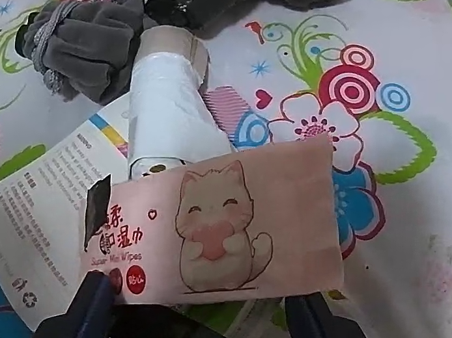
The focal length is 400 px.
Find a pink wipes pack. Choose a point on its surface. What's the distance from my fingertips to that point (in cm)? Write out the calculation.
Where the fingertips would meet: pixel (202, 291), depth ≈ 12.9 cm
Pink wipes pack: pixel (243, 224), depth ≈ 10.0 cm
Ahead = object depth - fingertip depth = 10.0 - 12.9 = -2.9 cm
Right of the fingertips ≈ 1.0 cm
Down from the fingertips ≈ -2.6 cm
Straight-line distance = √(ahead² + right² + down²) = √((-2.9)² + 1.0² + (-2.6)²) = 4.0 cm
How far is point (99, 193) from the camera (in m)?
0.135
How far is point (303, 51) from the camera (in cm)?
18.5
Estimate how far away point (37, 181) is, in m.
0.158
